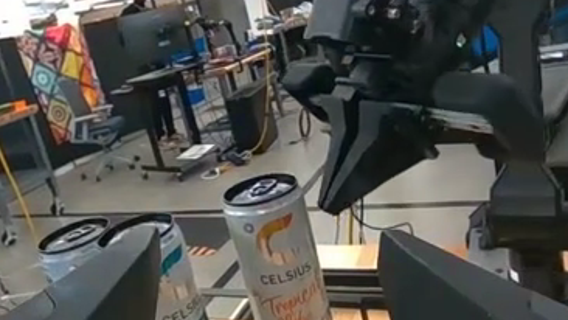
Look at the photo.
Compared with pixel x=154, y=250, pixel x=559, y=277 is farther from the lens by 53 centimeters.
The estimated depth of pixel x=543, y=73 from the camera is 114 centimeters.
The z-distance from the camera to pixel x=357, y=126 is 35 centimeters.
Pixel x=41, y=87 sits 478 centimeters from the camera.
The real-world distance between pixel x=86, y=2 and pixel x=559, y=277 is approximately 518 centimeters.
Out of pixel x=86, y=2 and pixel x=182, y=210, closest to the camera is pixel x=182, y=210.
